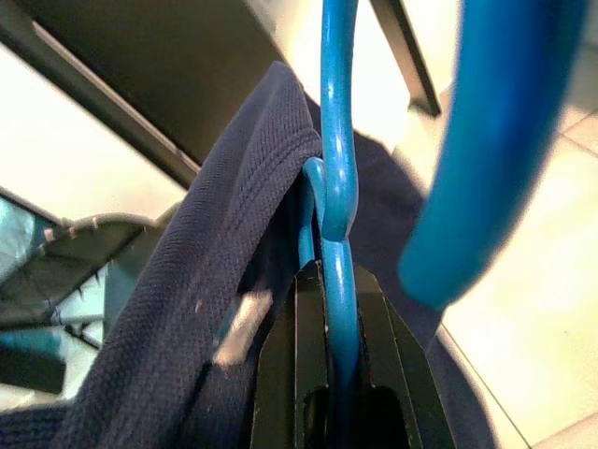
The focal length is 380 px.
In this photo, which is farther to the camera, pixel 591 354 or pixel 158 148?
pixel 158 148

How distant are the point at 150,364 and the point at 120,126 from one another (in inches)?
37.82

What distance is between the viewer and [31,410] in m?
0.070

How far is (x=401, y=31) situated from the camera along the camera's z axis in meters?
0.820

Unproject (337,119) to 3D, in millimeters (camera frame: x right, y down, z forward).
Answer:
(8, -20, 76)

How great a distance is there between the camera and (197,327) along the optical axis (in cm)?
8.3

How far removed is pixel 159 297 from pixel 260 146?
58mm

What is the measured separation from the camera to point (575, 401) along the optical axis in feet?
2.200

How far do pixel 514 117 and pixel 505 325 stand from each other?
86.8 centimetres

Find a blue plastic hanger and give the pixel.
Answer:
[337, 159]

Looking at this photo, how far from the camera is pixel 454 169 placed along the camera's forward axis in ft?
0.202

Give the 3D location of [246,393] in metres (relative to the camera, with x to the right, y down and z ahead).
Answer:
(-0.012, 0.042, 0.092)

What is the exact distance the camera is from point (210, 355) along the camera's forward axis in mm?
83

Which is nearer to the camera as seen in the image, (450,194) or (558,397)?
(450,194)

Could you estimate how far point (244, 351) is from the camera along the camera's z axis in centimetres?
9.0

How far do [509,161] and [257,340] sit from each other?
0.069 m

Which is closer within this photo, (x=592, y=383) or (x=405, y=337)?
(x=405, y=337)

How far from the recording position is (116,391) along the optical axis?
0.225ft
